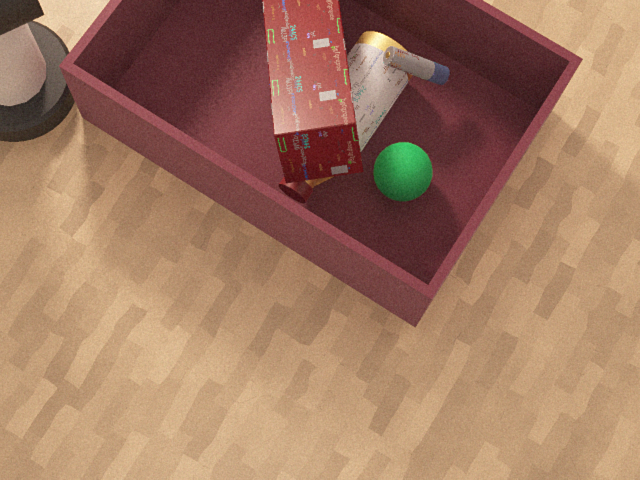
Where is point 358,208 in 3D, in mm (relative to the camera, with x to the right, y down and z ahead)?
(37, -30, 1083)

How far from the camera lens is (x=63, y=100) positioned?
107.2 centimetres

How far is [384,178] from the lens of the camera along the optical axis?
1.045 m

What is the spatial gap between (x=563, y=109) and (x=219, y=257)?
0.369 m

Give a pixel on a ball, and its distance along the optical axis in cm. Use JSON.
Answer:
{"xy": [402, 171], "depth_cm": 103.7}

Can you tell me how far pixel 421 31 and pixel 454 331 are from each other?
0.297 m

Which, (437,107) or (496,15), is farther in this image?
(437,107)

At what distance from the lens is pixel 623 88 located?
1.128 m

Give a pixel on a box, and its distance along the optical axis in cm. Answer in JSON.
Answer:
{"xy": [310, 90], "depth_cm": 97.2}

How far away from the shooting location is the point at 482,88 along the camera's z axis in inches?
44.11

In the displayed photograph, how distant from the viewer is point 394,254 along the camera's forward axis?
1.071 m

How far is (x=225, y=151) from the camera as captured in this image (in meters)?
1.094

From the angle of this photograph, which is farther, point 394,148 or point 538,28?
point 538,28

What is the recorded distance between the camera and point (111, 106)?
1.001m

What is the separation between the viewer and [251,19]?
3.716 feet

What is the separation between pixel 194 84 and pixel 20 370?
1.048ft

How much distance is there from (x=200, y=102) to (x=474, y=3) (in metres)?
0.282

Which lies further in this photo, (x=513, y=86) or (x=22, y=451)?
(x=513, y=86)

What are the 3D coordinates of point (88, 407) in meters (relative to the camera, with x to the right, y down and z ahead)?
(-0.209, 0.151, 1.026)
